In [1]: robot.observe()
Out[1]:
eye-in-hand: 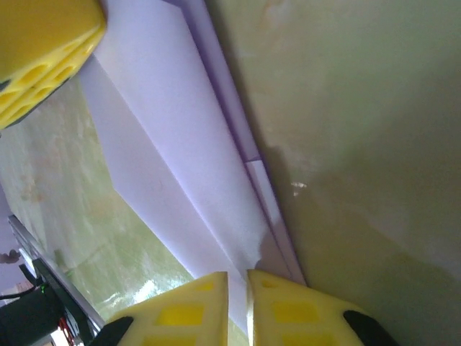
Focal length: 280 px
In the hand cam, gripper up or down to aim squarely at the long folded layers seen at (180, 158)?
up

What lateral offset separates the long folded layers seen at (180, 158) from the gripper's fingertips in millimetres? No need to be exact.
left 20

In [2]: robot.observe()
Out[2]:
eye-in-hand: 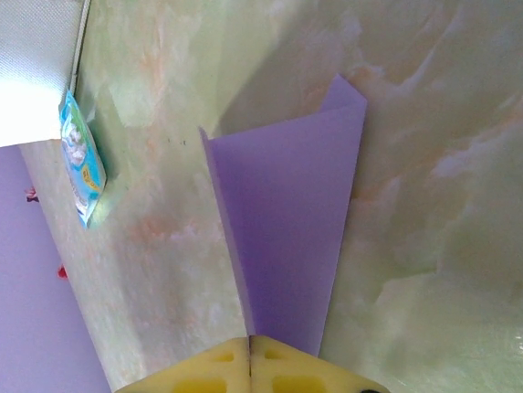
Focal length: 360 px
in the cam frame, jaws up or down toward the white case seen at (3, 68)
up

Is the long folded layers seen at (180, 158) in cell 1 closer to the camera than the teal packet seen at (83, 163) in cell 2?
yes

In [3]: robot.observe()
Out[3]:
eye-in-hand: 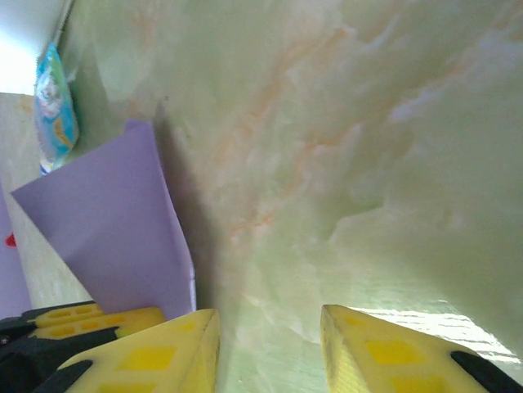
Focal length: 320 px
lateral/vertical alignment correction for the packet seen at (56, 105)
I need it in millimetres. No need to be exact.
left 170, up 32

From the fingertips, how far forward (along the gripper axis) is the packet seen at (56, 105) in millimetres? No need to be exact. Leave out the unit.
192

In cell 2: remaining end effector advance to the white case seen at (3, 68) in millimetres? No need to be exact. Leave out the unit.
196

